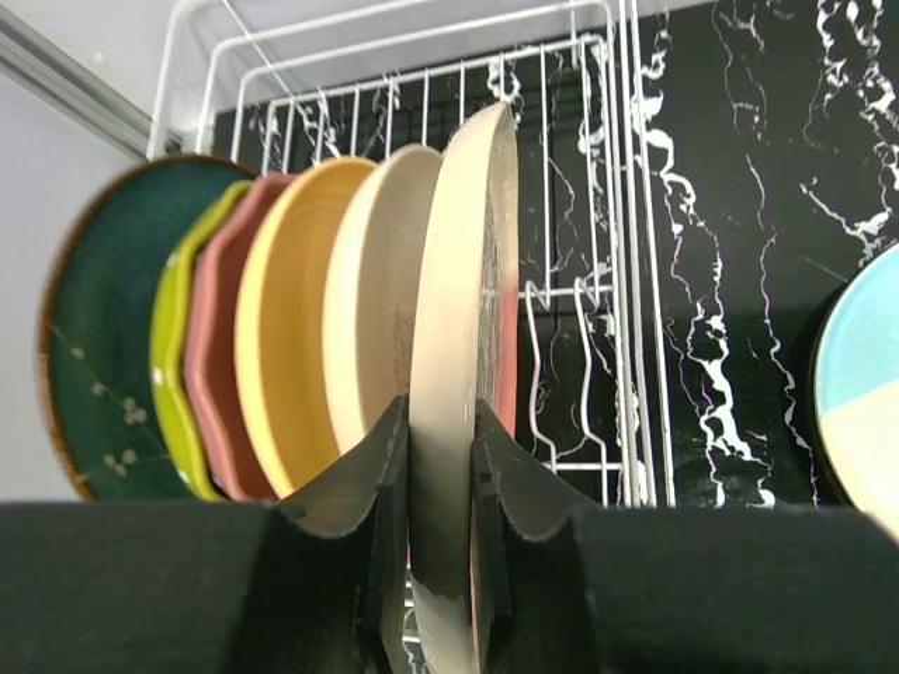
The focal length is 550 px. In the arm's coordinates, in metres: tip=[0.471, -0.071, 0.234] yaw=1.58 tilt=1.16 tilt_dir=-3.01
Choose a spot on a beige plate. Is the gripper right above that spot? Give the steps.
Beige plate: pixel (464, 280)
Going straight down, the gripper lands at: (538, 463)
Offset right in the picture ≈ 0.015 m, after correcting for the viewing angle (in raw pixels, the point is left of the landing spot)
Offset up in the picture ≈ 0.023 m
Picture right, in the arm's axes = (cos(yaw), sin(yaw)) = (cos(1.58), sin(1.58)) = (-0.009, 1.000)
Picture up, in the arm's axes = (-sin(yaw), cos(yaw)) = (-1.000, -0.009)
Move = offset right · picture right + offset up · picture up = 0.015 · (-0.009, 1.000) + 0.023 · (-1.000, -0.009) = (-0.023, 0.015) m
Goal = tip + move = (0.471, -0.071) + (-0.023, 0.015) = (0.448, -0.056) m
Length of the move = √((-0.023)² + 0.015²) = 0.027 m
Lined up (within 0.02 m)? 0.027 ≥ 0.02, so no
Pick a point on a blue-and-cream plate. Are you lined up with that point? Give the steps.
Blue-and-cream plate: pixel (860, 379)
Going straight down, the gripper lands at: (538, 463)
Offset right in the picture ≈ 0.174 m
Offset up in the picture ≈ 0.039 m
Picture right, in the arm's axes = (cos(yaw), sin(yaw)) = (cos(1.58), sin(1.58)) = (-0.009, 1.000)
Picture up, in the arm's axes = (-sin(yaw), cos(yaw)) = (-1.000, -0.009)
Move = offset right · picture right + offset up · picture up = 0.174 · (-0.009, 1.000) + 0.039 · (-1.000, -0.009) = (-0.041, 0.174) m
Goal = tip + move = (0.471, -0.071) + (-0.041, 0.174) = (0.430, 0.103) m
Length of the move = √((-0.041)² + 0.174²) = 0.179 m
Lined up (within 0.02 m)? 0.179 ≥ 0.02, so no
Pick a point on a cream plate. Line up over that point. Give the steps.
Cream plate: pixel (457, 253)
Going straight down, the gripper lands at: (538, 463)
Offset right in the picture ≈ 0.013 m, after correcting for the viewing angle (in raw pixels, the point is left of the landing spot)
Offset up in the picture ≈ 0.029 m
Picture right, in the arm's axes = (cos(yaw), sin(yaw)) = (cos(1.58), sin(1.58)) = (-0.009, 1.000)
Picture up, in the arm's axes = (-sin(yaw), cos(yaw)) = (-1.000, -0.009)
Move = offset right · picture right + offset up · picture up = 0.013 · (-0.009, 1.000) + 0.029 · (-1.000, -0.009) = (-0.029, 0.013) m
Goal = tip + move = (0.471, -0.071) + (-0.029, 0.013) = (0.442, -0.058) m
Length of the move = √((-0.029)² + 0.013²) = 0.032 m
Lined up before the move (within 0.02 m)? 0.032 ≥ 0.02, so no
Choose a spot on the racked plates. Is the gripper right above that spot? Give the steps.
Racked plates: pixel (288, 323)
Going straight down, the gripper lands at: (538, 463)
Offset right in the picture ≈ -0.073 m
Offset up in the picture ≈ 0.042 m
Picture right, in the arm's axes = (cos(yaw), sin(yaw)) = (cos(1.58), sin(1.58)) = (-0.009, 1.000)
Picture up, in the arm's axes = (-sin(yaw), cos(yaw)) = (-1.000, -0.009)
Move = offset right · picture right + offset up · picture up = -0.073 · (-0.009, 1.000) + 0.042 · (-1.000, -0.009) = (-0.041, -0.073) m
Goal = tip + move = (0.471, -0.071) + (-0.041, -0.073) = (0.430, -0.144) m
Length of the move = √((-0.041)² + (-0.073)²) = 0.084 m
Lined up (within 0.02 m)? 0.084 ≥ 0.02, so no
